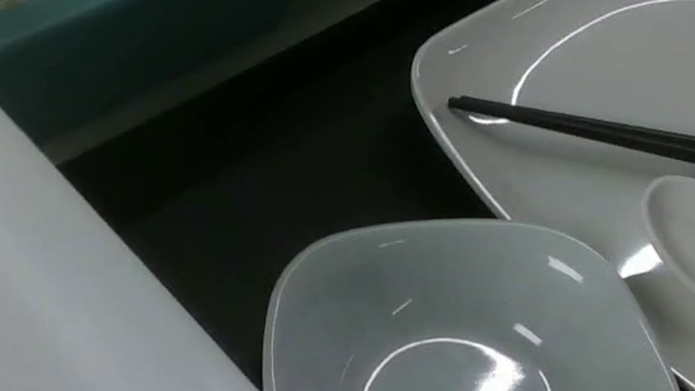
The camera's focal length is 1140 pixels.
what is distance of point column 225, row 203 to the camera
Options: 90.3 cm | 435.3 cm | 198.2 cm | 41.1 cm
41.1 cm
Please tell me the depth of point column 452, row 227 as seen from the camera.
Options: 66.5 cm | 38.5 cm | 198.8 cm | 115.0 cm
38.5 cm
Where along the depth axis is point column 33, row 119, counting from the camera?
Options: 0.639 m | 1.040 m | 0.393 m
0.393 m
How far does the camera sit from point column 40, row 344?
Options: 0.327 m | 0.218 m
0.218 m
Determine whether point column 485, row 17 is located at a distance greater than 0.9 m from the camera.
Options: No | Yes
No
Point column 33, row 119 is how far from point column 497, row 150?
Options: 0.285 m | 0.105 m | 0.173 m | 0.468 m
0.173 m
